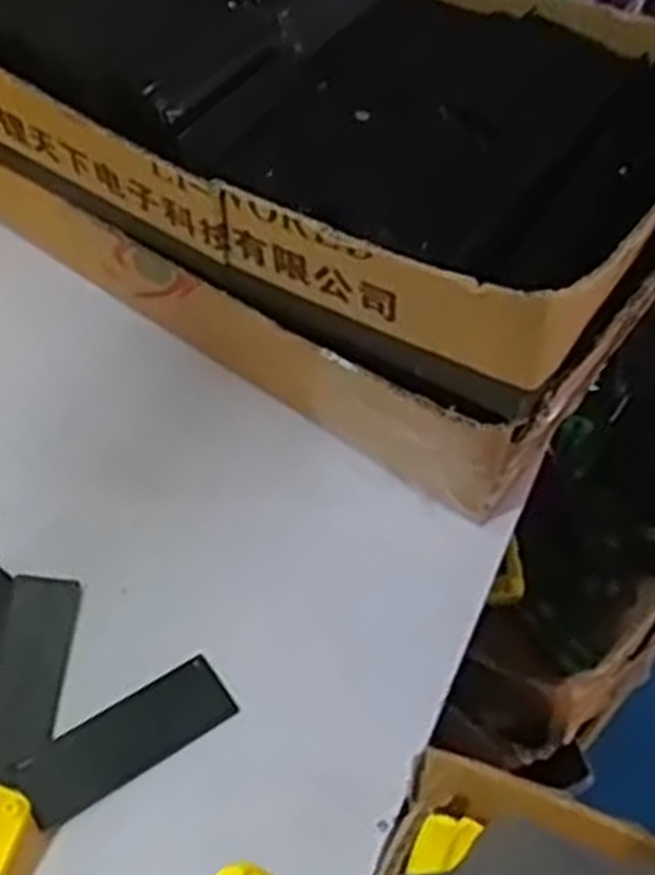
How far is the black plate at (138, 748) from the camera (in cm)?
42.0
